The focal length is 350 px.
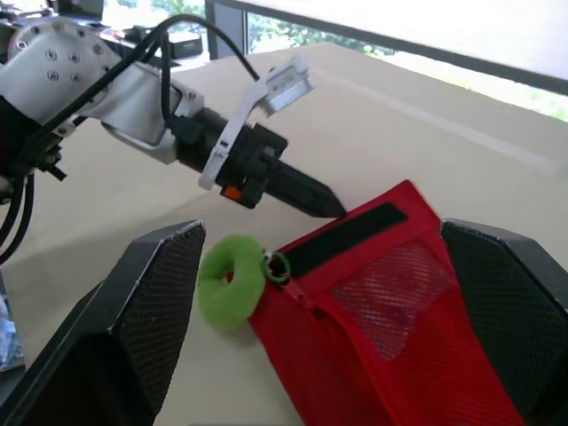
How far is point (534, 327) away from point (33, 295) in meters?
0.329

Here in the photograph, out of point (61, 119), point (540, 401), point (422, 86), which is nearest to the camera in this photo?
point (540, 401)

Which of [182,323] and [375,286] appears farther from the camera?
[375,286]

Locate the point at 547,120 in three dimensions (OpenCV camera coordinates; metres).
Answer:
(0.413, -0.147, 0.543)

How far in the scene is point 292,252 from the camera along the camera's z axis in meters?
0.290

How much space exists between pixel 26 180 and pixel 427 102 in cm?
56.8

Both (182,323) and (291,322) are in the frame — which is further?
(291,322)

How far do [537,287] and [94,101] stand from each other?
26.9cm

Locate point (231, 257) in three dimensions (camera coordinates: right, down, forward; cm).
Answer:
(-4.1, 3.3, 25.9)

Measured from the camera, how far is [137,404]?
0.213 ft

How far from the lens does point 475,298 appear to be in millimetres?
86

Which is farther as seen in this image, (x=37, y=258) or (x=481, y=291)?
(x=37, y=258)

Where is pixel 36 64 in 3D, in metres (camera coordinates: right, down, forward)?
(-0.161, -0.096, 0.222)

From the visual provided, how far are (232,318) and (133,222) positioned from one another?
0.540 feet

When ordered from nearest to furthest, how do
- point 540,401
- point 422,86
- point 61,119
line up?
1. point 540,401
2. point 61,119
3. point 422,86

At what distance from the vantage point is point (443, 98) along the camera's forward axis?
602 millimetres

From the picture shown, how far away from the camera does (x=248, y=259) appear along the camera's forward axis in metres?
0.254

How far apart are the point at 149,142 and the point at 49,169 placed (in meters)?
0.084

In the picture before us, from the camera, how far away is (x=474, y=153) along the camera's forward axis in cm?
45.9

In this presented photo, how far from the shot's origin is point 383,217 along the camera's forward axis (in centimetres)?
31.3

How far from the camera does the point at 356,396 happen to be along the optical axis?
0.664 feet

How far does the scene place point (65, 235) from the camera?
323 mm

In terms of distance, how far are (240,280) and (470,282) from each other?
0.177 m
